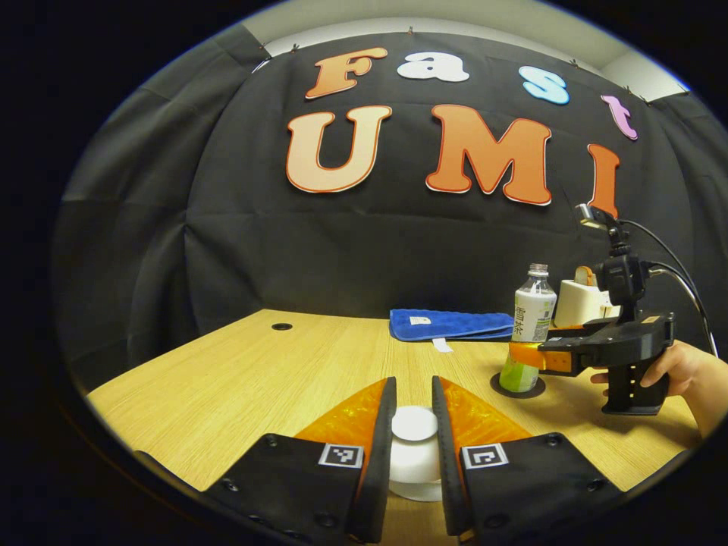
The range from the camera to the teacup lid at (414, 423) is 9.4 cm.
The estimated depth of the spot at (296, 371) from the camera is 39.5 cm.
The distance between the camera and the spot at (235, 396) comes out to 27.9 cm.
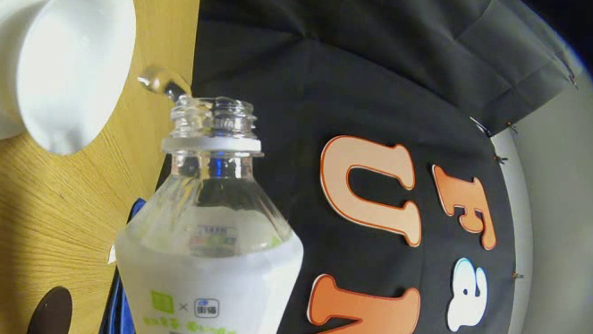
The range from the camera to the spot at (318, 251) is 58.0 cm.
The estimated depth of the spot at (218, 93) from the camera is 65.9 cm.
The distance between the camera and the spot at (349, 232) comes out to 62.7 cm.
